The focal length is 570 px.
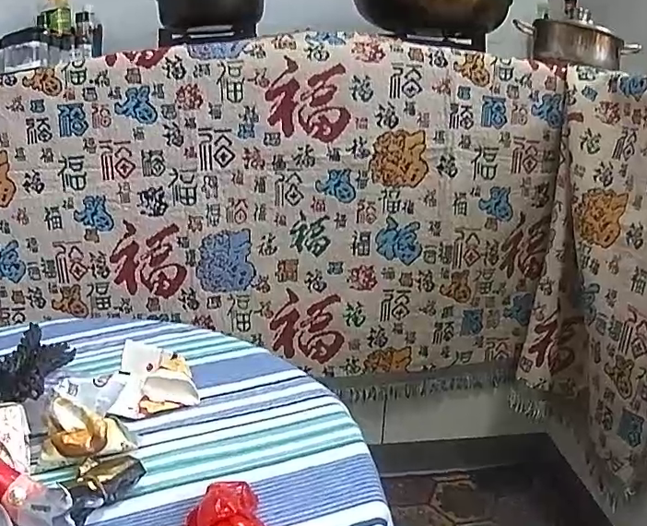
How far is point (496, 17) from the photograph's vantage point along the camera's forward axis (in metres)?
1.04

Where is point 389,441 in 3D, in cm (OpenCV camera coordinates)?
(12.7, 33.4, 102.9)

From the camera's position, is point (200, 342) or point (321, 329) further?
point (321, 329)

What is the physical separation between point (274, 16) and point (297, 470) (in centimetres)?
122.2

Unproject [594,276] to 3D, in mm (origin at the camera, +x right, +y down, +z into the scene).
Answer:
(405, 0, 786)

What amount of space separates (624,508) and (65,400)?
2.753 ft

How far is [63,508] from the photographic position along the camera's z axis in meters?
0.29

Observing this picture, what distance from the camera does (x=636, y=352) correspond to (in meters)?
0.71

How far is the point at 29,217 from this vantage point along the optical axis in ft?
2.60

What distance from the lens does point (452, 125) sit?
0.85 metres

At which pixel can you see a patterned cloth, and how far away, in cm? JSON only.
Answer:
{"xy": [268, 207], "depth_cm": 84.8}

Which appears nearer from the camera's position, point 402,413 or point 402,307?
point 402,307

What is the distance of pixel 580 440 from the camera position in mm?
888

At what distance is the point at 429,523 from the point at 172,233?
677mm

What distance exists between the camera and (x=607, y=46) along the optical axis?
86.9 centimetres

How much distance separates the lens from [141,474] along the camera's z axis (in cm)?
35.8

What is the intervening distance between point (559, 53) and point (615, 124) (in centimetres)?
19.5

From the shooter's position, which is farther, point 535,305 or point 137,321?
point 535,305
